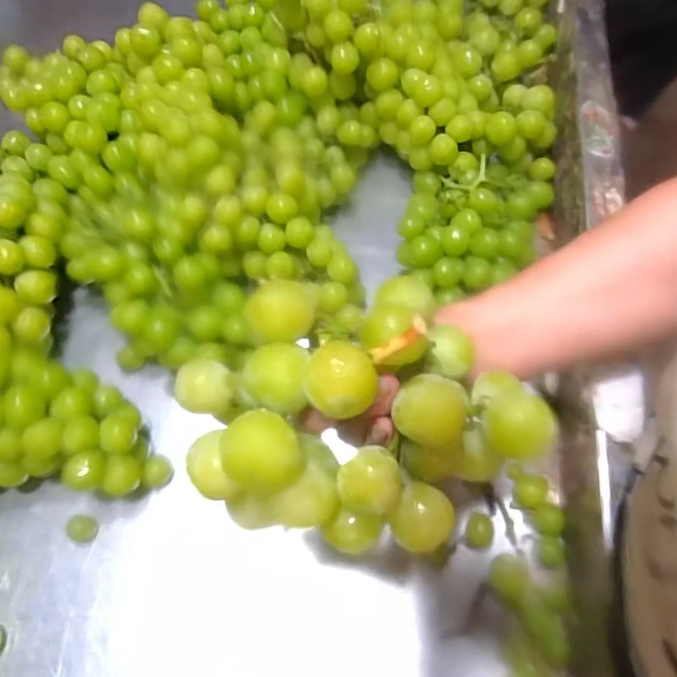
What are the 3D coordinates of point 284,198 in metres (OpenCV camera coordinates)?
(-0.047, -0.121, 0.493)

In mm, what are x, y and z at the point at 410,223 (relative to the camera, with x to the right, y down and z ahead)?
(66, -106, 524)

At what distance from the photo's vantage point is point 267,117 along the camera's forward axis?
1.882 ft

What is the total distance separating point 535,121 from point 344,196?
19.7 centimetres

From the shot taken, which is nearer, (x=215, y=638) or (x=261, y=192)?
(x=215, y=638)

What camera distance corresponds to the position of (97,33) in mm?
725

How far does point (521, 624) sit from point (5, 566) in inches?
15.28

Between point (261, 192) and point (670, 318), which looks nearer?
point (670, 318)

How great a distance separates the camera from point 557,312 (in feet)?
1.087

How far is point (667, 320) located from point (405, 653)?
0.284 m

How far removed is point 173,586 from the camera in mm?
438

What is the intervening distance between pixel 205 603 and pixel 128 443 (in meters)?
0.134

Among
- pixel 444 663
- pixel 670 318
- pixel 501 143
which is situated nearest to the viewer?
pixel 670 318

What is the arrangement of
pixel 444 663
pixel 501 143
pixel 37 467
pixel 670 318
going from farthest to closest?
pixel 501 143 → pixel 37 467 → pixel 444 663 → pixel 670 318

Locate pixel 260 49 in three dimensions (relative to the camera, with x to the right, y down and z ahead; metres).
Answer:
(-0.077, -0.282, 0.558)

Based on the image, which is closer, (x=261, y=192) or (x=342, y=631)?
(x=342, y=631)

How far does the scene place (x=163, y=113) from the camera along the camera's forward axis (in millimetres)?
508

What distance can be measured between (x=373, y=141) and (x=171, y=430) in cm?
34.8

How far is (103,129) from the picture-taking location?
21.35 inches

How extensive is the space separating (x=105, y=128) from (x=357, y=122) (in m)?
0.247

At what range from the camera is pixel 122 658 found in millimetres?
413

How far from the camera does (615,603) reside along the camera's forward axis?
334mm

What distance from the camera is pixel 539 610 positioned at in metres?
0.399
